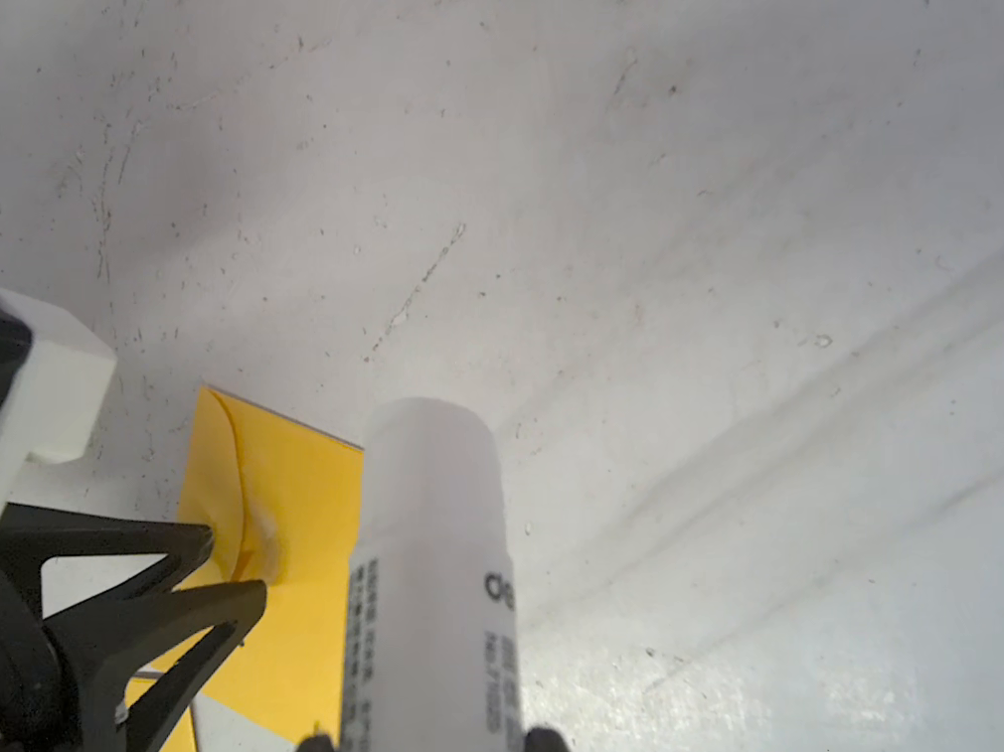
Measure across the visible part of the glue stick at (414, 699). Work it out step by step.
Physical span ≈ 2.3 cm
Edge pixels: (342, 699), (519, 699)
Apparent span = 519 - 342 = 177 px
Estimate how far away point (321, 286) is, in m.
0.234
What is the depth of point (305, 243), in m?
0.235
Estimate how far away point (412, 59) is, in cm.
21.6
